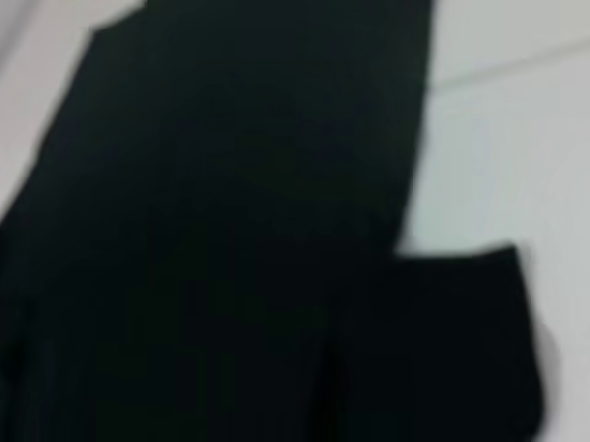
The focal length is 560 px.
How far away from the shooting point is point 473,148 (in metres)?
0.355

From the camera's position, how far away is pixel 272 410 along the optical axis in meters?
0.330

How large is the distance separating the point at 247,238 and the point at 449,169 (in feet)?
0.503

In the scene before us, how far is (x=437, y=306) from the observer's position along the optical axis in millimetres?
308

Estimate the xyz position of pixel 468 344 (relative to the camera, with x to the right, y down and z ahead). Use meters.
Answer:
(0.086, 0.063, 0.288)

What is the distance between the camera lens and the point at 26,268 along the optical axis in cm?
58.7

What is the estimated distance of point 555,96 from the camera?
1.117 feet

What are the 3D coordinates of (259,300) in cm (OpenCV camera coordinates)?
(-2.8, 5.3, 37.8)

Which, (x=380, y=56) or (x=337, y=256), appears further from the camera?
(x=380, y=56)

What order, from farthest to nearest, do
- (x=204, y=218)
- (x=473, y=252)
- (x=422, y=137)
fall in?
(x=204, y=218) > (x=422, y=137) > (x=473, y=252)

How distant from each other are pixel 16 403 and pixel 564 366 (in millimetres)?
432

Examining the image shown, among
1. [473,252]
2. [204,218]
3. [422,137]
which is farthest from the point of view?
[204,218]

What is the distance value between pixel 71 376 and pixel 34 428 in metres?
0.048

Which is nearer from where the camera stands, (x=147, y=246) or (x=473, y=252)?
(x=473, y=252)

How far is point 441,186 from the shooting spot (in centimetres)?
35.3

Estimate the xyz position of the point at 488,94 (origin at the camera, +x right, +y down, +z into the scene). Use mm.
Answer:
(123, -85, 371)

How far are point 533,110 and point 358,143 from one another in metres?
0.116

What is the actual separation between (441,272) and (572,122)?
4.53 inches

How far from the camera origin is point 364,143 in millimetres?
398

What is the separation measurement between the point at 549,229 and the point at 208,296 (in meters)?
0.232

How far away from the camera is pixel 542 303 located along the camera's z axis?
0.925ft

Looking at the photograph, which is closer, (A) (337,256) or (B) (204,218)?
(A) (337,256)

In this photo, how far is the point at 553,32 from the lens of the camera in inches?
14.44
